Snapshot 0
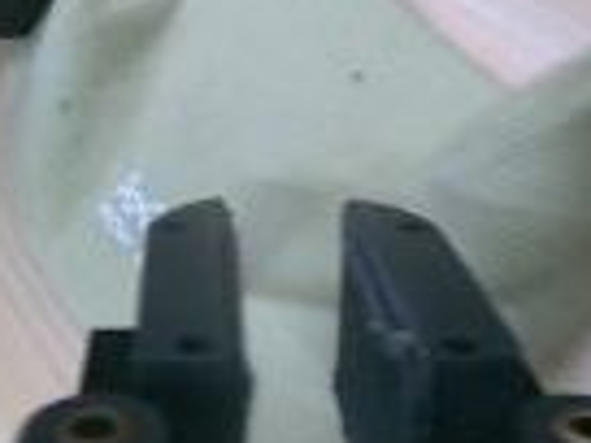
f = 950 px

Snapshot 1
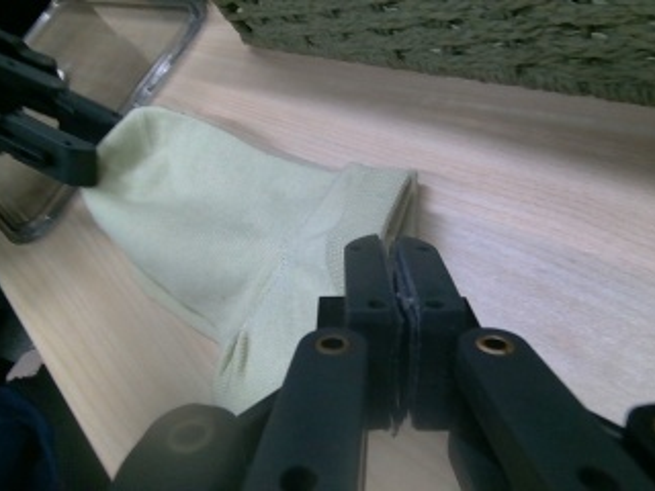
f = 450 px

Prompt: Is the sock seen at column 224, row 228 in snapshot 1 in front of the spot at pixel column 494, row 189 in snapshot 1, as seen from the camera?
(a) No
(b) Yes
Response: (a) No

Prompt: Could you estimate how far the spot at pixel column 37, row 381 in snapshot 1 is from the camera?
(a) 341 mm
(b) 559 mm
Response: (a) 341 mm

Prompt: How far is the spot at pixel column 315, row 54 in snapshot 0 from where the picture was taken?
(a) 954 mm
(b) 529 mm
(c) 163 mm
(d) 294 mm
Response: (c) 163 mm

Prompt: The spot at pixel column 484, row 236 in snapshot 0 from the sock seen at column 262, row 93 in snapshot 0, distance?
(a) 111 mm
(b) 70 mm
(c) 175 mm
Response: (b) 70 mm

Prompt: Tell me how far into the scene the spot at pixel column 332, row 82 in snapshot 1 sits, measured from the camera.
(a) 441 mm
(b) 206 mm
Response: (b) 206 mm

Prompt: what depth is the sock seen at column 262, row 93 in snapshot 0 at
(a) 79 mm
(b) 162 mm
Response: (b) 162 mm

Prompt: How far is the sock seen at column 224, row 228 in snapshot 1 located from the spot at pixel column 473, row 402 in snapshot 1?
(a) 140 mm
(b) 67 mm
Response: (a) 140 mm

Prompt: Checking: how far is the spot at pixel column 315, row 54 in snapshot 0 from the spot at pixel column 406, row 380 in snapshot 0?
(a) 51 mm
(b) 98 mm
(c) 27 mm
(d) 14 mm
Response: (b) 98 mm

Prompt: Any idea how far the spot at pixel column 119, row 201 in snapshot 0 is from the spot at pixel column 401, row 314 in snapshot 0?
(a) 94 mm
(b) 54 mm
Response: (a) 94 mm

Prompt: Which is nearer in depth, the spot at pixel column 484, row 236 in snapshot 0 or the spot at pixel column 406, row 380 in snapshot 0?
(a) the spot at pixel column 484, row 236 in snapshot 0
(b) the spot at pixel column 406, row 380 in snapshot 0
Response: (b) the spot at pixel column 406, row 380 in snapshot 0

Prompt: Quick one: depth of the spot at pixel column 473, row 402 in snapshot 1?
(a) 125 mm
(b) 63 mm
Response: (b) 63 mm

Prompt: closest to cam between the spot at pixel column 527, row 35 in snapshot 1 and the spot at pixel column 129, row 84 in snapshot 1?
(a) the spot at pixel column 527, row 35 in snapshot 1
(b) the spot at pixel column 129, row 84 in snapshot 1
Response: (a) the spot at pixel column 527, row 35 in snapshot 1

